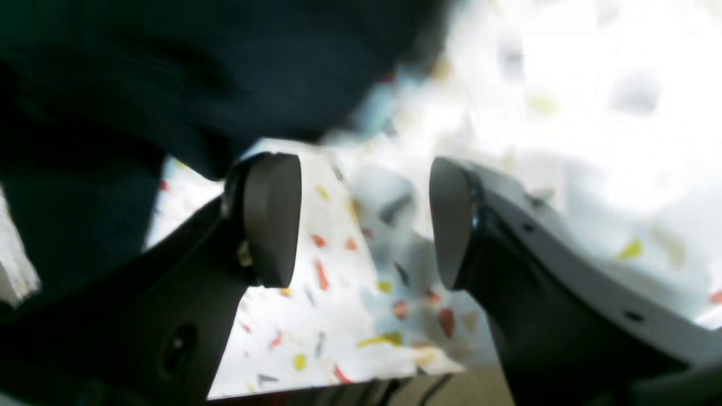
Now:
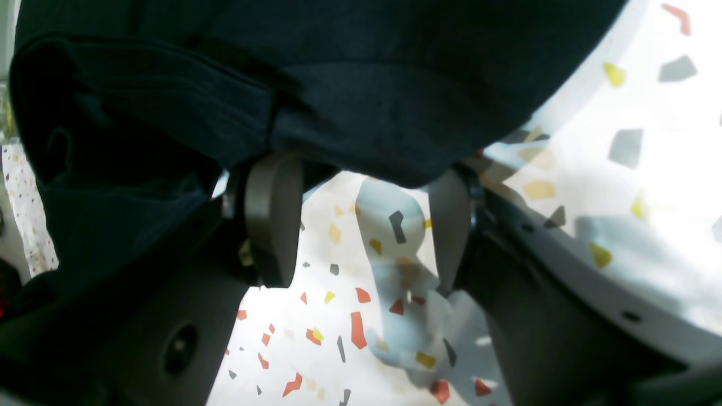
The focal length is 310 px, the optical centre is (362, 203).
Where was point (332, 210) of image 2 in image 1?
hidden
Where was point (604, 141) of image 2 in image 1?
[498, 52]
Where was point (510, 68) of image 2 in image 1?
out of view
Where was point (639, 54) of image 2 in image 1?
out of view
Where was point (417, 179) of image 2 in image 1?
[336, 114]
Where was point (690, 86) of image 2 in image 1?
out of view
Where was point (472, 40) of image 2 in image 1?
out of view
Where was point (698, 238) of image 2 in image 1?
[587, 124]
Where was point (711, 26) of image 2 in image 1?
out of view
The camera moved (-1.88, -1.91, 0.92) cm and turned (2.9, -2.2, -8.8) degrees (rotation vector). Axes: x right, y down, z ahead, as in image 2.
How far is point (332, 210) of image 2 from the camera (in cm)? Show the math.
Match in image 1: hidden, so can't triangulate
Depth ≈ 16.2 cm
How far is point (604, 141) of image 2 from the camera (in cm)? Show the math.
Match in image 1: (498, 52)
Lens distortion: small
With the camera's turn undone = (498, 52) rotated by (-2.9, 2.2, 8.8) degrees = (530, 91)
Shift in x = 530 - 604 = -74 px
Pixels from centre = 530 - 362 = 168 px
Depth = (focal length · move right - pixels from centre · move ahead) / shift = (310 · (-1.88) - 168 · 0.92) / (-74) = (-582.8 - 154.56) / (-74) = -737.36 / (-74) = 10.0 cm
